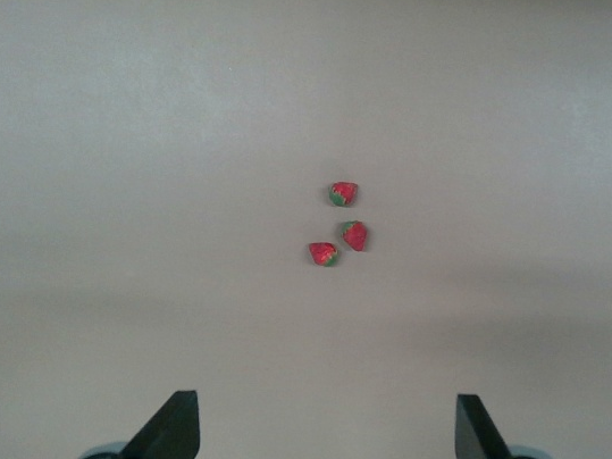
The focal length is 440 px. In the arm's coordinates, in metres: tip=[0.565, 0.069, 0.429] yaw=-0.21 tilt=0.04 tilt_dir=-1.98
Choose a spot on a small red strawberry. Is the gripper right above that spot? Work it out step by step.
Small red strawberry: pixel (343, 191)
Where the gripper would land: (351, 239)
Error right in the image: about -0.009 m
Error up in the image: about 0.062 m
Image right, in the arm's axes = (cos(yaw), sin(yaw)) = (cos(-0.21), sin(-0.21)) = (0.978, -0.208)
Image up, in the arm's axes = (-sin(yaw), cos(yaw)) = (0.208, 0.978)
Move = error right * image right + error up * image up = -0.009 * (0.978, -0.208) + 0.062 * (0.208, 0.978) = (0.004, 0.063) m
New position = tip + move = (0.565, 0.069) + (0.004, 0.063) = (0.569, 0.132) m
Length of the move = sqrt(0.004^2 + 0.063^2) = 0.063 m
Lined up (within 0.02 m)? 0.063 >= 0.02, so no
